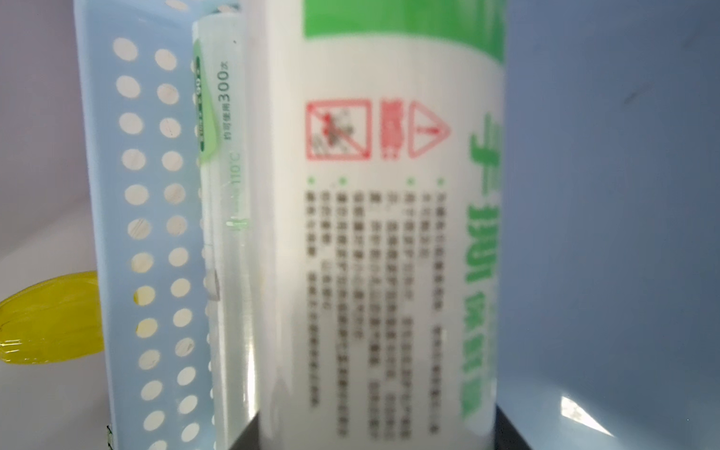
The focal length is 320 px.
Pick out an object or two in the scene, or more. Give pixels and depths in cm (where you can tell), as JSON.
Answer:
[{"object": "white roll", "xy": [393, 241]}, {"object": "light-blue basket", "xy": [148, 221], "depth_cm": 16.5}]

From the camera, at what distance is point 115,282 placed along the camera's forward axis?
160 mm

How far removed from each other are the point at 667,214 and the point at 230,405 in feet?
0.622

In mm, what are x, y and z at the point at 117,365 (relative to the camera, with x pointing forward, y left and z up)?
(163, 119, -64)

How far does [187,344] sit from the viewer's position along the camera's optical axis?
0.177 meters

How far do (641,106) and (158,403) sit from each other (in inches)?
9.23

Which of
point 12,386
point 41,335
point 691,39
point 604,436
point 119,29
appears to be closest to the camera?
point 691,39

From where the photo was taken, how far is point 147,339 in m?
0.169

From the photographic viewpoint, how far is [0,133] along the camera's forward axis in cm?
42.6

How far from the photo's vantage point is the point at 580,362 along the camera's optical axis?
9.9 centimetres

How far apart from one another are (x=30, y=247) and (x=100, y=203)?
1.429 feet

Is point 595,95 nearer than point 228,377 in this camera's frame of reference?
Yes

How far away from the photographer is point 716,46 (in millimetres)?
73

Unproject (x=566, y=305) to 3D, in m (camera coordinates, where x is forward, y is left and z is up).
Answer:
(0.100, -0.067, -0.024)

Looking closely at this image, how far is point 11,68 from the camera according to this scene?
0.432m

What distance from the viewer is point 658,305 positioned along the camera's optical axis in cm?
8.5

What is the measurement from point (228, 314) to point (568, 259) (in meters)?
0.147

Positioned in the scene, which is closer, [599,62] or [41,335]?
[599,62]
